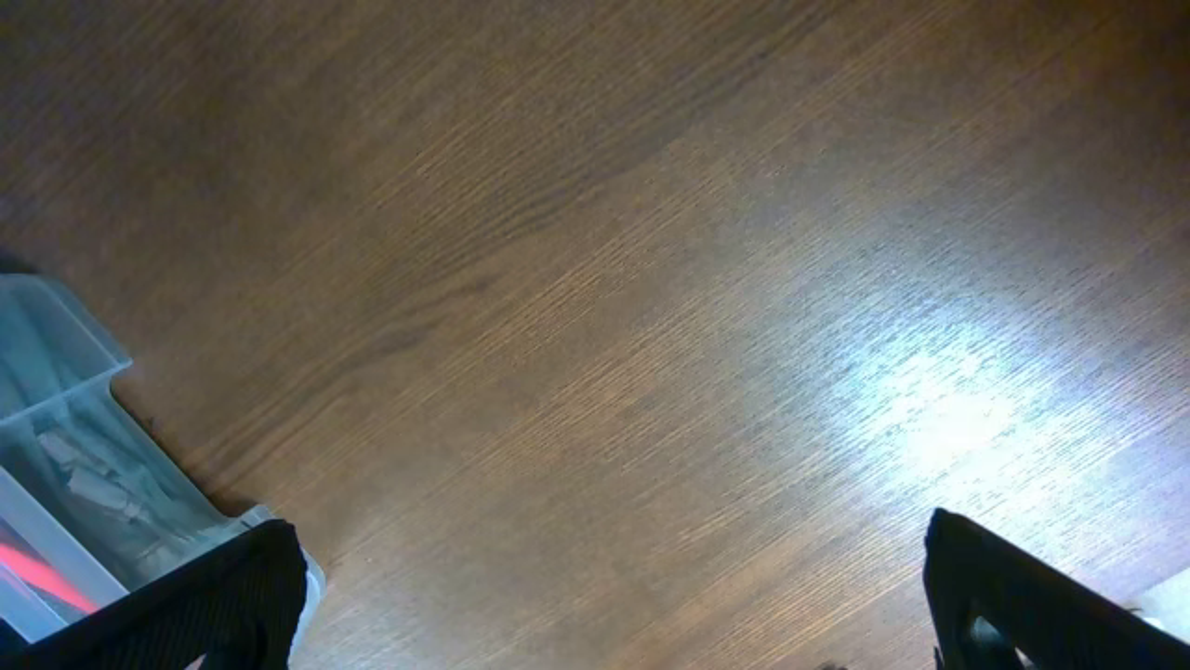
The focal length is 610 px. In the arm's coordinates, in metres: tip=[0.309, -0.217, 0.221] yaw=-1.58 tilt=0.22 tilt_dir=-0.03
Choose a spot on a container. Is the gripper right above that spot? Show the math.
Container: pixel (108, 520)
Where the gripper would land: (590, 308)
Error right in the picture ≈ -0.263 m
Error up in the picture ≈ -0.114 m
Picture right, in the arm's axes = (cos(yaw), sin(yaw)) = (cos(-1.58), sin(-1.58)) = (-0.009, -1.000)
Picture up, in the arm's axes = (-sin(yaw), cos(yaw)) = (1.000, -0.009)
Move = error right × picture right + error up × picture up = -0.263 × (-0.009, -1.000) + (-0.114) × (1.000, -0.009) = (-0.112, 0.264) m
Goal = tip + move = (0.309, -0.217) + (-0.112, 0.264) = (0.197, 0.047) m
Distance to move = √((-0.112)² + 0.264²) = 0.287 m
Lined up (within 0.02 m)? 0.287 ≥ 0.02, so no
